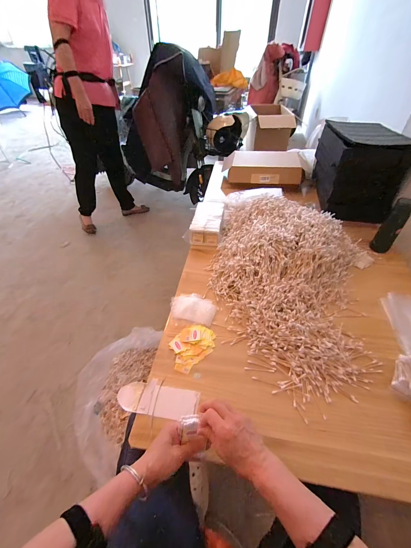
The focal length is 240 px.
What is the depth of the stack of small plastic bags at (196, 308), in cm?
69.1
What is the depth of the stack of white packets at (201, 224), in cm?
92.2
